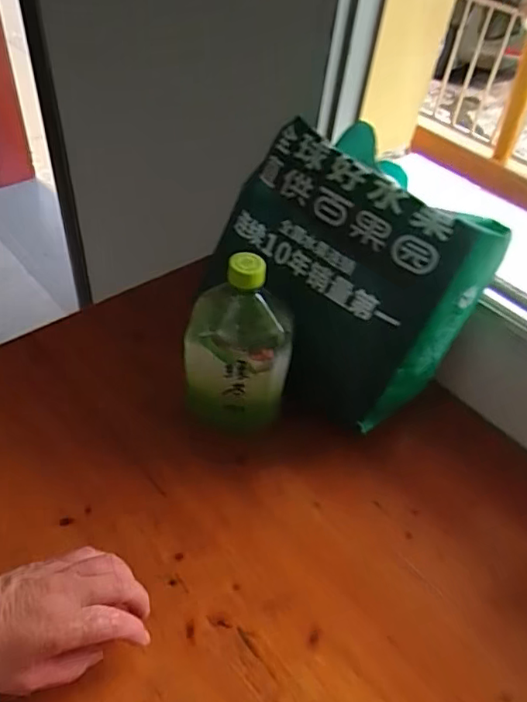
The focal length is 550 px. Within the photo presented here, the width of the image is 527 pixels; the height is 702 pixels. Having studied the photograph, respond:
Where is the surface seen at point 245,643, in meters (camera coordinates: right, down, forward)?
(-0.015, 0.243, 0.456)

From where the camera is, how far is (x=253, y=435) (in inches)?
23.01

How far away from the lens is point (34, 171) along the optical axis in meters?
2.409

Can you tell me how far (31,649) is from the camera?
368 mm

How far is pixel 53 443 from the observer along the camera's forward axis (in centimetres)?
58.0

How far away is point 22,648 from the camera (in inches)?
14.43

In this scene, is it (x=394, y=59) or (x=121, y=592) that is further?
(x=394, y=59)

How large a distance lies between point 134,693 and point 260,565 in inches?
5.57

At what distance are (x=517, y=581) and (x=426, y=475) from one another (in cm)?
12.3

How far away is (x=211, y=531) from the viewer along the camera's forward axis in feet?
1.694

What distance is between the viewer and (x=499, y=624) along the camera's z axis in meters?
0.482

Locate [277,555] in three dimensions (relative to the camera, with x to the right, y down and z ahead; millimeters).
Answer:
(12, 189, 506)

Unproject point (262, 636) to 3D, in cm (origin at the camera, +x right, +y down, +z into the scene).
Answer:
(-0.1, 23.9, 46.1)

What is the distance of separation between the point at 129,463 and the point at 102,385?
0.388 feet

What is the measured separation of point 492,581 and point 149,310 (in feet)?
1.612

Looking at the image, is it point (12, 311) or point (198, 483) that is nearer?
point (198, 483)

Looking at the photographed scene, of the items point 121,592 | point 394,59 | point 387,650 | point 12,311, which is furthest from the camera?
point 12,311

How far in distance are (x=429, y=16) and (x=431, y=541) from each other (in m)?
0.623

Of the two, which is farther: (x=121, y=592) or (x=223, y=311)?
(x=223, y=311)

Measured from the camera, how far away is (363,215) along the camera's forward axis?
50.0 centimetres

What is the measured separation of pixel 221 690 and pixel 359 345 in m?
0.323

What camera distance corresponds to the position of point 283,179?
547 mm

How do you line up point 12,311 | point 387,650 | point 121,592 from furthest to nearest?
point 12,311 → point 387,650 → point 121,592
